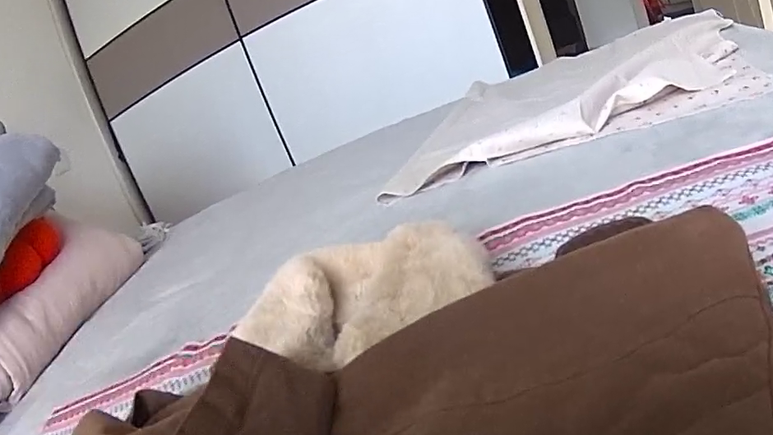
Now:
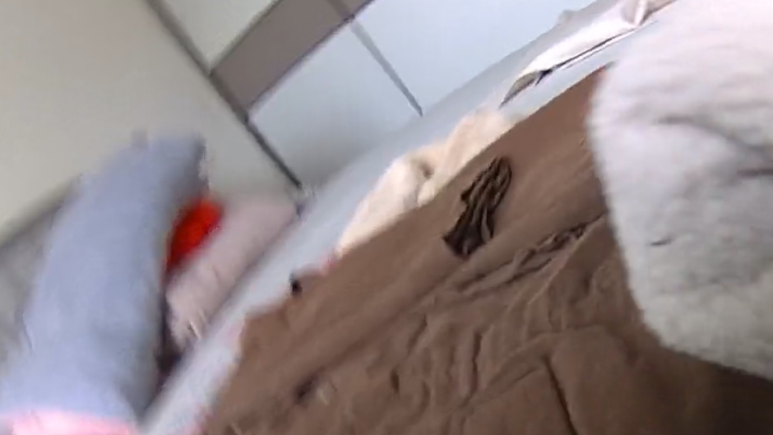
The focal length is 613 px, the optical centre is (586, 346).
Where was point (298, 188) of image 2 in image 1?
[148, 224]
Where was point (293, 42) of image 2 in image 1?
[177, 51]
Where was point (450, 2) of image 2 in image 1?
[348, 44]
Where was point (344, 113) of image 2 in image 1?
[211, 143]
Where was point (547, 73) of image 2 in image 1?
[477, 166]
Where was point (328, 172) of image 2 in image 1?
[183, 211]
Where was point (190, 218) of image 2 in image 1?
[27, 242]
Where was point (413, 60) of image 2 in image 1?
[295, 99]
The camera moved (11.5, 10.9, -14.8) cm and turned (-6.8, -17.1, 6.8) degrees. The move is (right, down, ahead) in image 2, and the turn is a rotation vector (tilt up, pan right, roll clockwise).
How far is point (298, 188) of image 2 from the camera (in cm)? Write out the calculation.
Same point in image 1: (148, 224)
Lens distortion: too large to triangulate
Estimated depth ≈ 253.3 cm
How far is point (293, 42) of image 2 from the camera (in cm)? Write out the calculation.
Same point in image 1: (177, 51)
Lens distortion: too large to triangulate
Estimated depth ≈ 211.7 cm
